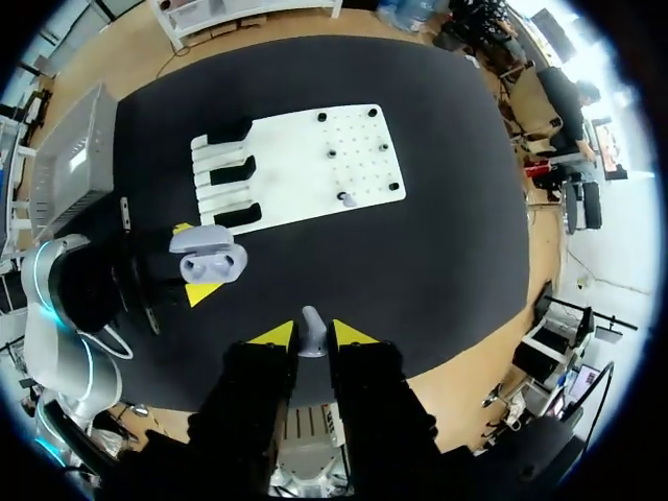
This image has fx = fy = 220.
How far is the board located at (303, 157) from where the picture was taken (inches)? About 11.3 in.
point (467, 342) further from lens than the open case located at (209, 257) Yes.
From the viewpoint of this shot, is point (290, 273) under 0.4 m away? Yes.
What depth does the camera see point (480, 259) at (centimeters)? About 34.3 cm.
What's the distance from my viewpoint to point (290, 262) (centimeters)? About 30.2 cm.
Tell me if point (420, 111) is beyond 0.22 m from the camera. Yes.
